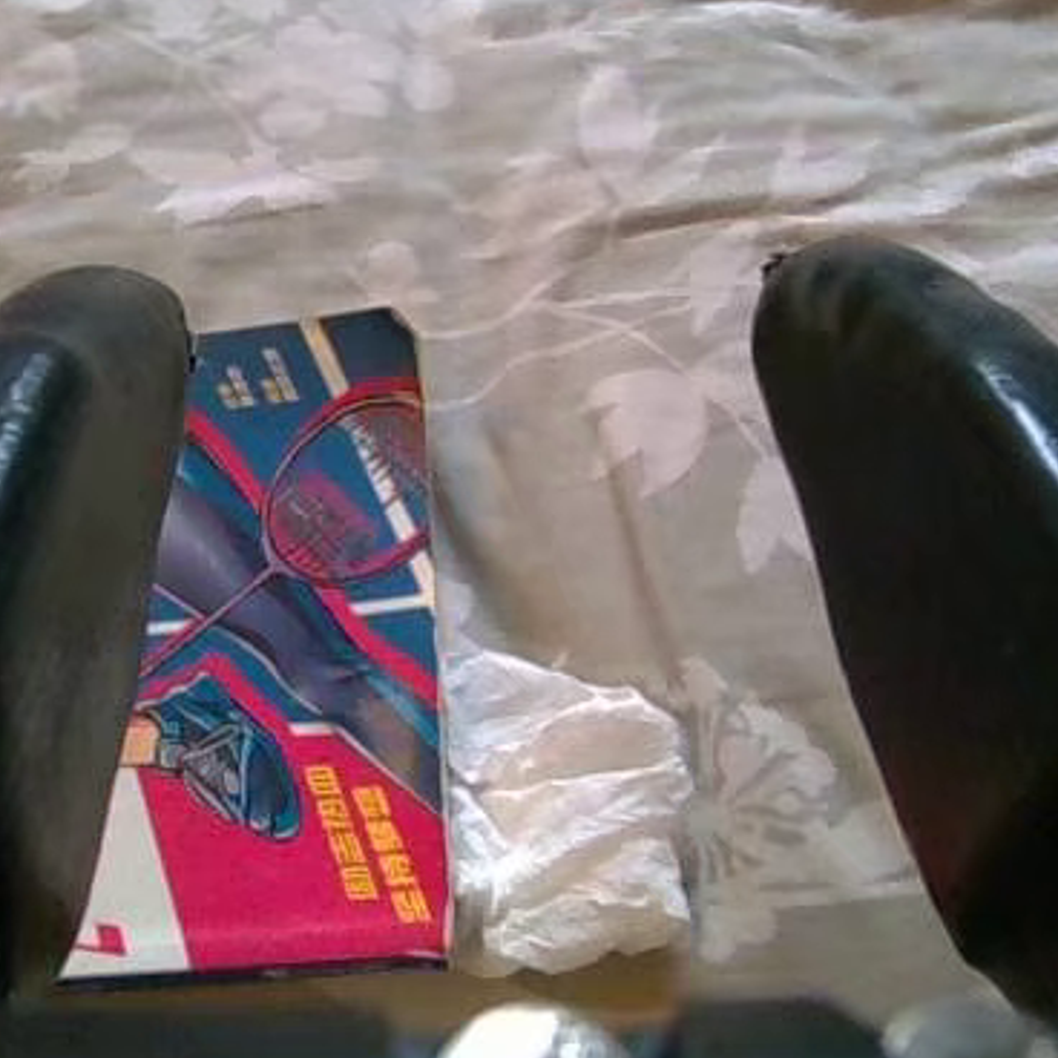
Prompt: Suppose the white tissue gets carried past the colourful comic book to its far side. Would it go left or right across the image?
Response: left

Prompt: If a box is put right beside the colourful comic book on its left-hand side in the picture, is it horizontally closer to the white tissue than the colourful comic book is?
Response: no

